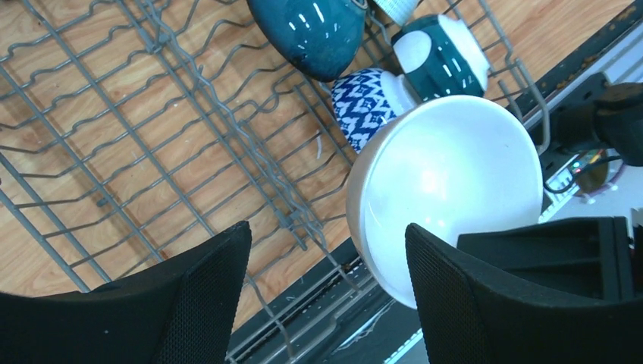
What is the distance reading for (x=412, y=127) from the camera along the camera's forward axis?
0.19 m

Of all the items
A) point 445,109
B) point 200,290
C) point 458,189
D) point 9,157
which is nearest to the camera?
point 200,290

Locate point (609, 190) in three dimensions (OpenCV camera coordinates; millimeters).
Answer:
(410, 8, 470)

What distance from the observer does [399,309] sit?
1.332ft

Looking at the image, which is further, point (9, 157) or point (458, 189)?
point (9, 157)

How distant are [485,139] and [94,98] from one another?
366 millimetres

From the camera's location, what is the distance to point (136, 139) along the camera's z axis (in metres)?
0.33

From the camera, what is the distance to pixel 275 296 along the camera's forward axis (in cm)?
37.8

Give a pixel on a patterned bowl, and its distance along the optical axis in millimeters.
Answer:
(364, 110), 297 millimeters

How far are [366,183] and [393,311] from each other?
0.30 m

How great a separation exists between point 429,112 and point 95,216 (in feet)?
1.13

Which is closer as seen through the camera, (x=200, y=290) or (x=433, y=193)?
(x=200, y=290)

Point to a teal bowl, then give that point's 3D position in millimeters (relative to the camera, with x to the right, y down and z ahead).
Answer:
(318, 30), at (-7, -132, 279)

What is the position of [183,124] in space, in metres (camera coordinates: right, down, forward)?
(-0.156, -0.065, 0.352)

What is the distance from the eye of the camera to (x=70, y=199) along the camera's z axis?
33.0cm

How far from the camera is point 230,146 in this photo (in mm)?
363

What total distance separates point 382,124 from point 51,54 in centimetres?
33.5

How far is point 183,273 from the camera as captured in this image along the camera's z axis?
0.08 metres

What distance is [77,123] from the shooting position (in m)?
0.31
